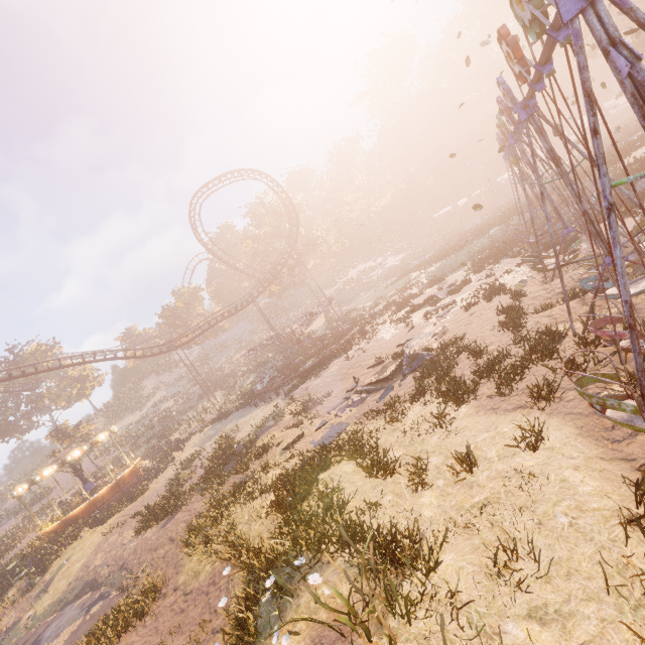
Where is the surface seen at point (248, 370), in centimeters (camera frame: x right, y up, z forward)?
(-1092, -706, 4753)

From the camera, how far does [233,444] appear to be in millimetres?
19109

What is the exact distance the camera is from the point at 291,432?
49.5 feet

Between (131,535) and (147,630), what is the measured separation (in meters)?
8.90

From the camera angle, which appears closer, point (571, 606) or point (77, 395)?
point (571, 606)

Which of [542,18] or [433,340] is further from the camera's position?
[433,340]

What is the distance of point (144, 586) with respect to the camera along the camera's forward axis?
10.2 m

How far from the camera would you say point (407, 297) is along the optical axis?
30094 millimetres

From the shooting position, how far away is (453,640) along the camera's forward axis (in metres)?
4.18

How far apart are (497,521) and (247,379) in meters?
42.6

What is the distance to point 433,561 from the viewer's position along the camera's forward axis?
540cm

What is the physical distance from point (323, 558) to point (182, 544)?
23.1 feet

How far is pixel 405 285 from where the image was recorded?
35344 mm

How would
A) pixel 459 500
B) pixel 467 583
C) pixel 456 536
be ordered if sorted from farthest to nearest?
1. pixel 459 500
2. pixel 456 536
3. pixel 467 583

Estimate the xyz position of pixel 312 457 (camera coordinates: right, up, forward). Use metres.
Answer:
(-0.34, -4.77, 11.45)

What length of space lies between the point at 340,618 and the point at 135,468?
3010 cm

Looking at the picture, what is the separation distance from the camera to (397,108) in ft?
248

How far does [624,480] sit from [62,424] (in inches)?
1996

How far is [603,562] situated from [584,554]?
0.22 m

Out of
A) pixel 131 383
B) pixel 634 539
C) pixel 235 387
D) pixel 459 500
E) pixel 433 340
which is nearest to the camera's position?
pixel 634 539

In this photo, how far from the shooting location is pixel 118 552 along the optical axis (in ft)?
47.5

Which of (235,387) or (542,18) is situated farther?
(235,387)

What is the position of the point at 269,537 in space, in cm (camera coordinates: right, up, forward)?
(-125, -508, 761)
